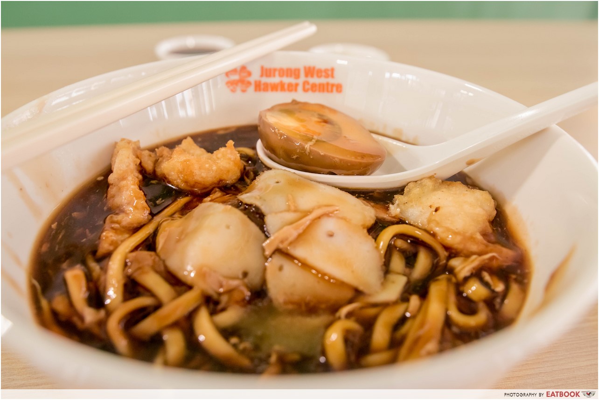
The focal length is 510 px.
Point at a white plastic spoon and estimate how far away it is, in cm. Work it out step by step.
Location: (457, 147)
Endpoints: (268, 166), (596, 101)
Span in the image = √((596 - 268)² + (166 - 101)²) = 334 px
Actual span ≈ 13.2 cm
Distance = focal length · actual span / span in the image = 510 · 13.2 / 334 = 20.2 cm
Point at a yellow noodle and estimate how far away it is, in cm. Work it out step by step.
Location: (126, 249)
Endpoints: (104, 303), (187, 197)
Span in the image = √((187 - 104)² + (303 - 197)²) = 135 px
Actual span ≈ 4.2 cm
Distance = focal length · actual span / span in the image = 510 · 4.2 / 135 = 15.9 cm
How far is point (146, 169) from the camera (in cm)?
20.8
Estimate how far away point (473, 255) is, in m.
0.173
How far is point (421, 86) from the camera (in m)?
0.241
